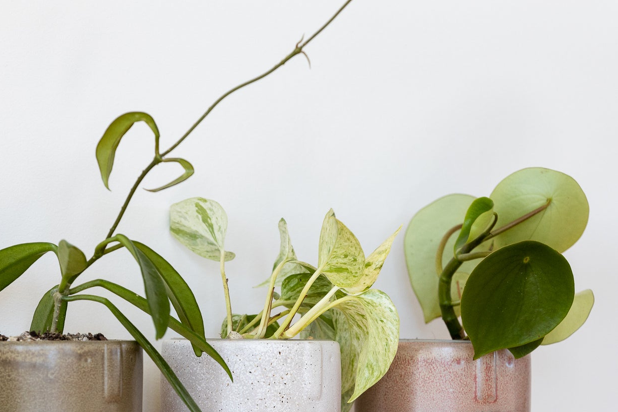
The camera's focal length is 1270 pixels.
depth of the potted plant near (487, 350)
Measure in centimeters. Roughly is fine. Answer in JSON.
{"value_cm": 68}
Estimate the distance from the camera to the green foliage near (309, 293). Measure in centimeters. Roughly is fine. Answer in JSON.
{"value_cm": 71}
For this image, determine the depth of the spot at pixel (94, 57). Measure in centimeters. Roughly is fine. Answer in JSON.
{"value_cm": 73}
Can you measure the potted plant near (487, 350) to the green foliage near (309, 293) in centimeters? Roughly is fine. Answer in JSON.
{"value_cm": 10}
